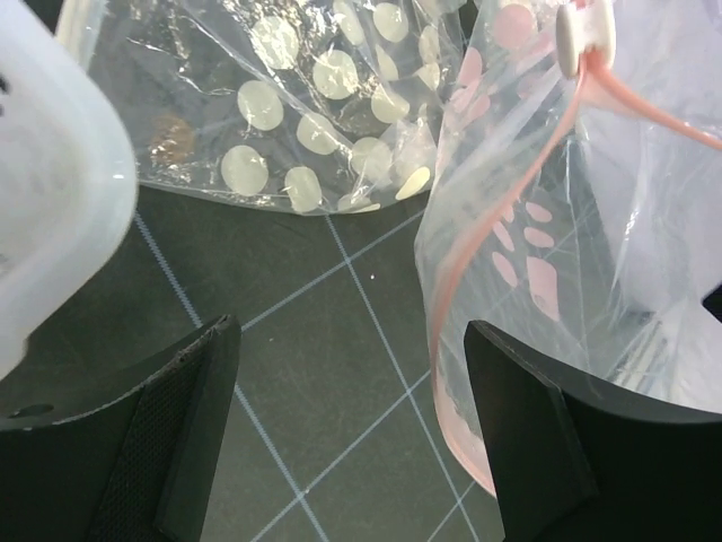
The white basket at 69,185 is positioned to the gripper's left.
Moving straight along its axis, the tool tip reaches the level of the white basket at 69,185 after 0.018 m.
